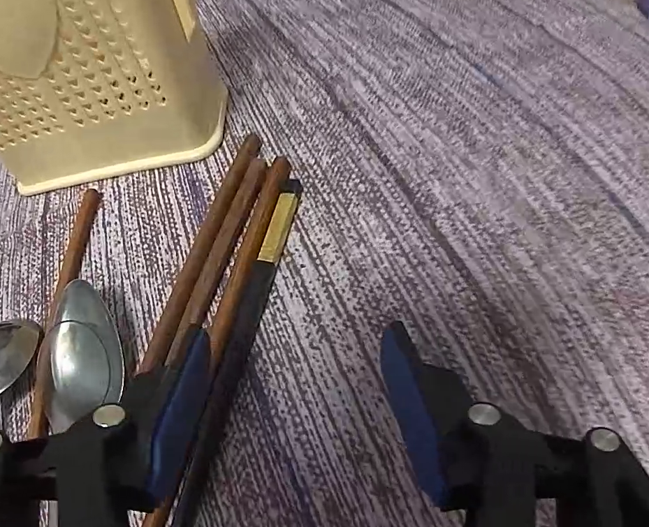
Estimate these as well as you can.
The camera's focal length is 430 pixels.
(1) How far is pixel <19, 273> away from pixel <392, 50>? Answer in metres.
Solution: 0.240 m
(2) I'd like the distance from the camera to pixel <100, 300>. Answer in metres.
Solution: 0.147 m
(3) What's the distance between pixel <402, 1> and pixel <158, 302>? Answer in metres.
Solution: 0.258 m
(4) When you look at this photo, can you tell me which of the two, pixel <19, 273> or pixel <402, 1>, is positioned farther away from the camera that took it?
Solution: pixel <402, 1>
